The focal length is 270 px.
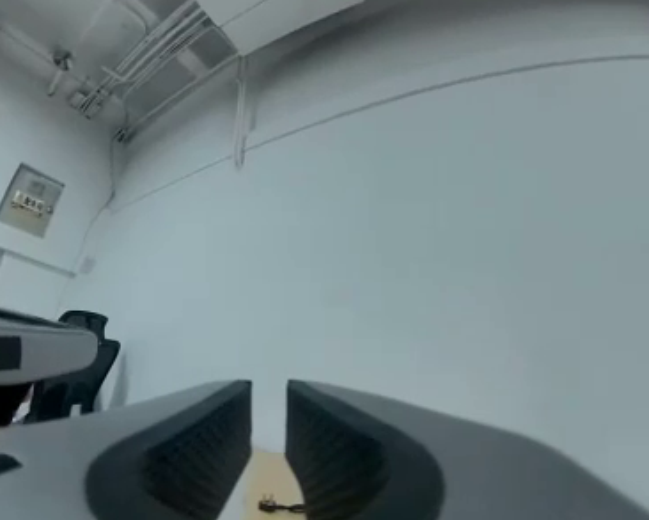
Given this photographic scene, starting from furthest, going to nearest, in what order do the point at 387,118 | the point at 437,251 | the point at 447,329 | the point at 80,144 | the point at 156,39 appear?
the point at 80,144 → the point at 156,39 → the point at 387,118 → the point at 437,251 → the point at 447,329

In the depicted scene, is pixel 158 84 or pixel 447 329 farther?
pixel 158 84

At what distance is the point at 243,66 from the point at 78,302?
86.90 inches

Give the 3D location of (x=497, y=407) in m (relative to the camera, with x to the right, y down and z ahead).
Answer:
(0.466, 0.380, 0.622)

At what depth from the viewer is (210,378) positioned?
0.962 metres

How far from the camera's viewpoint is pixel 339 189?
101.5 cm

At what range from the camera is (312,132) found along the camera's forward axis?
116.6 centimetres

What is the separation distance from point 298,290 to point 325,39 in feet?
5.253

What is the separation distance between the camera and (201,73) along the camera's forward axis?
1.700 m

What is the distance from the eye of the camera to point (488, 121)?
858mm

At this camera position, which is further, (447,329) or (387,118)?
(387,118)

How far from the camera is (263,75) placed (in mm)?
1582

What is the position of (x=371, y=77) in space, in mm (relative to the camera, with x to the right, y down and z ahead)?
(258, -877, 1164)

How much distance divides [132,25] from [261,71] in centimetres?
110.6

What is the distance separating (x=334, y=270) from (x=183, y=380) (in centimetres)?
80.9

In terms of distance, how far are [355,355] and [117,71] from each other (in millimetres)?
2523

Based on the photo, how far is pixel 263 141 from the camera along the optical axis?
128.5 centimetres

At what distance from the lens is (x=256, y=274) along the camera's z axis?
1039mm

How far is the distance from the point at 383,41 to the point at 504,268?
1.301m

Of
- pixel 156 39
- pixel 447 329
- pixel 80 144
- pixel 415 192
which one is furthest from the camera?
pixel 80 144

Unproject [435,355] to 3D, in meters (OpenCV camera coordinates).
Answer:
(0.314, 0.264, 0.726)

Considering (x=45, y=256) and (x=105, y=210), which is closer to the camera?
(x=45, y=256)

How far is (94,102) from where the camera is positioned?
159.8cm
